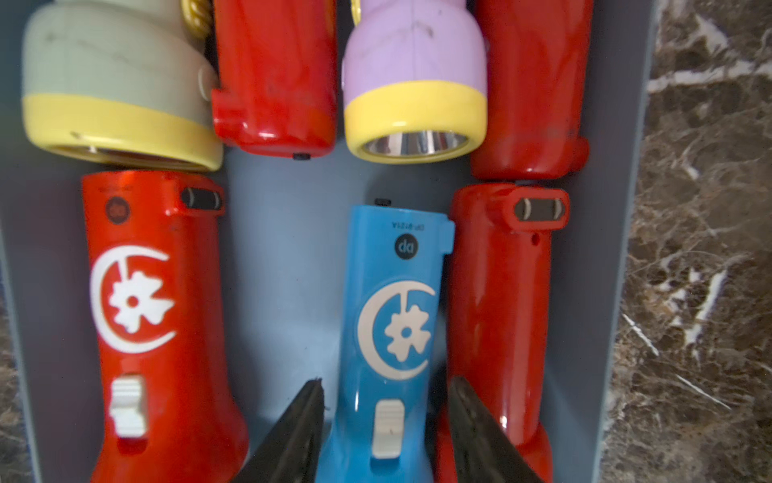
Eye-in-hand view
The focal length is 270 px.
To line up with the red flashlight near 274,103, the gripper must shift left.
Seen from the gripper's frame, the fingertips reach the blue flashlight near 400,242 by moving 0 inches right, 2 inches up and 1 inch forward.
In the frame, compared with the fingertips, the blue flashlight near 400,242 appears higher.
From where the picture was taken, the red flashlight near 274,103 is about 3 inches away.
